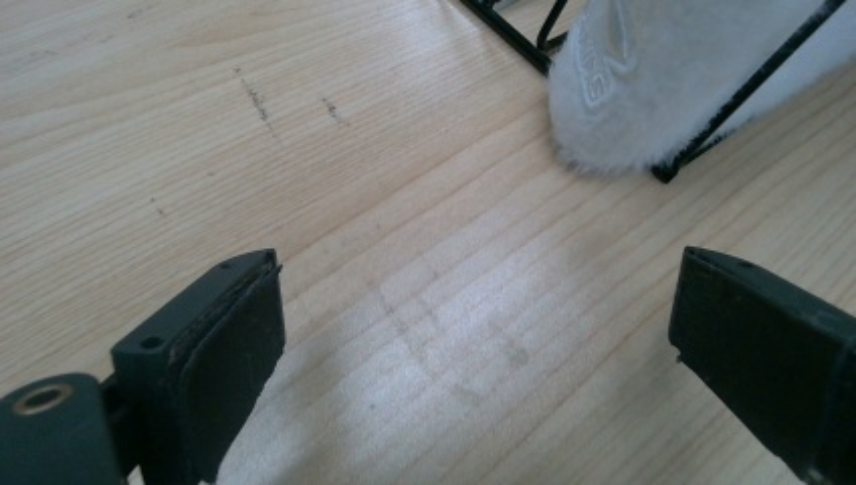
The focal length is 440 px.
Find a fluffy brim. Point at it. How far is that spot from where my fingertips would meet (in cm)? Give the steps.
Where the fingertips would meet: at (465, 271), depth ≈ 11.4 cm
Fluffy brim: at (647, 95), depth ≈ 11.8 cm
Forward = object depth - fingertip depth = 11.8 - 11.4 = 0.4 cm
Right of the fingertips ≈ 5.0 cm
Down from the fingertips ≈ -4.7 cm
Distance = √(forward² + right² + down²) = √(0.4² + 5.0² + (-4.7)²) = 6.9 cm
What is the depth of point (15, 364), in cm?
11.8
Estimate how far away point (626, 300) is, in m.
0.121
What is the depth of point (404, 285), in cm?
12.5
